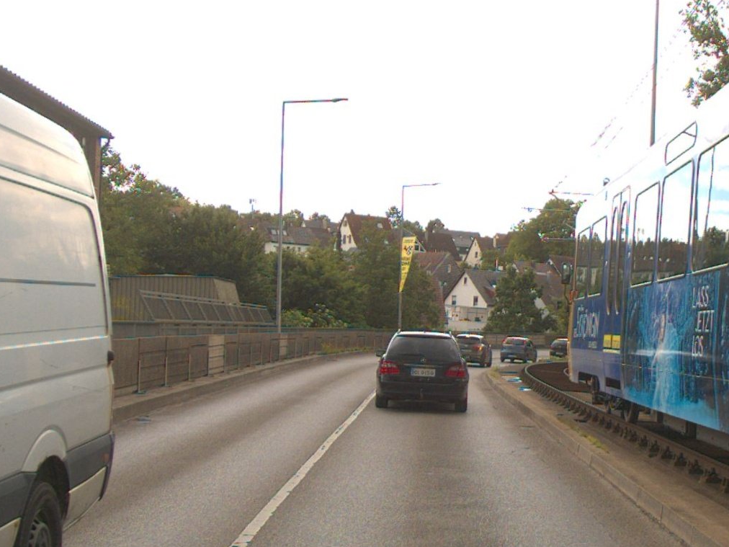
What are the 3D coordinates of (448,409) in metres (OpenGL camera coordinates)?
(1.68, -2.60, -23.15)

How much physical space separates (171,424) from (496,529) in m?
9.51

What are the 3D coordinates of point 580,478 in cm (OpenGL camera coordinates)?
(231, -209, -1227)

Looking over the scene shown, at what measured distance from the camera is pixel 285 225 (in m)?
50.2

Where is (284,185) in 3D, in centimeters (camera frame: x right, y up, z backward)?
(-336, 356, -5025)

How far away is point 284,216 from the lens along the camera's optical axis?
5017 centimetres

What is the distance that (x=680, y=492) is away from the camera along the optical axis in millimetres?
9866

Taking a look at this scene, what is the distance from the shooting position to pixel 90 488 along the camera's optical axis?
21.9ft

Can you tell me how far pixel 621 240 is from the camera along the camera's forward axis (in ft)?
51.3

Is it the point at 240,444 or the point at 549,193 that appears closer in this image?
the point at 240,444

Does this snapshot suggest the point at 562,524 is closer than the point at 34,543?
No

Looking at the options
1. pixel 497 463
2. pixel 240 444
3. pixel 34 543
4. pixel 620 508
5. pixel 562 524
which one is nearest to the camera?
pixel 34 543

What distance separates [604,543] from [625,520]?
1.17 m

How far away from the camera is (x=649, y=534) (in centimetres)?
867

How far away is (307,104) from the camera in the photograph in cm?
5031

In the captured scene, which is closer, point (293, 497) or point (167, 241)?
point (293, 497)

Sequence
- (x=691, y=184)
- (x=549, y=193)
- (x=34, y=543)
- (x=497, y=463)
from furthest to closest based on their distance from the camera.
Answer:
(x=549, y=193), (x=497, y=463), (x=691, y=184), (x=34, y=543)

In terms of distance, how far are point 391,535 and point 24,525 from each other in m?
3.59

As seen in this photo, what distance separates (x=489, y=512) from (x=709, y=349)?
2449 millimetres

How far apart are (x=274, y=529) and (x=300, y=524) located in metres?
0.29

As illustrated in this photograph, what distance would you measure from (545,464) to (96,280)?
7720 mm

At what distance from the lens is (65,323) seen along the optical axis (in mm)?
6389

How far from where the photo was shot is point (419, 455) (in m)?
14.2
